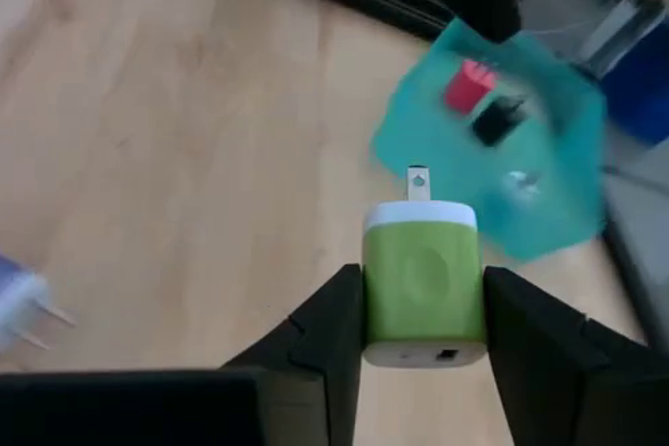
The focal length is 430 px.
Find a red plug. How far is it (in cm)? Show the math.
Pixel: (473, 83)
Edges: (455, 110), (484, 65)
Span in the image = sqrt((484 - 455)^2 + (110 - 65)^2) = 54 px
Actual span: about 5.4 cm
Distance = focal length * actual span / span in the image = 430 * 5.4 / 54 = 43.0 cm
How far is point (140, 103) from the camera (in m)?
0.265
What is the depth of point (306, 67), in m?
0.358
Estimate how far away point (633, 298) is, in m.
0.400
